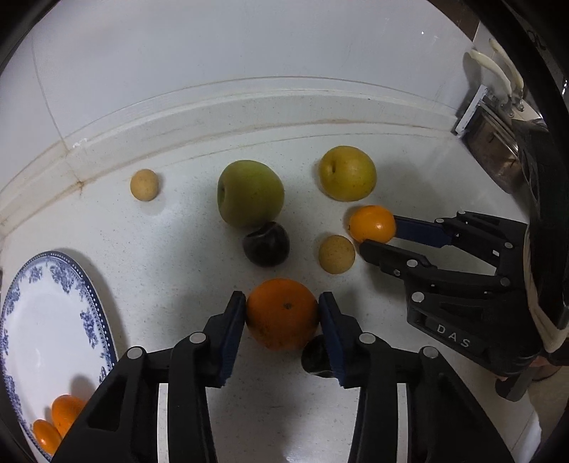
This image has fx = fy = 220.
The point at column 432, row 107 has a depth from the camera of twenty-nine centimetres.
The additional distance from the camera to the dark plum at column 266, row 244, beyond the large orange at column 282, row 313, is three centimetres.
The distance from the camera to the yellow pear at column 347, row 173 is fifteen centimetres.
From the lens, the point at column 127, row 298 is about twelve centimetres away.
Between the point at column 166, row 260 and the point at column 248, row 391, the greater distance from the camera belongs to the point at column 166, row 260.
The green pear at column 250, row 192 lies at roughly thirteen centimetres from the camera.
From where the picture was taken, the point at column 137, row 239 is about fifteen centimetres away.
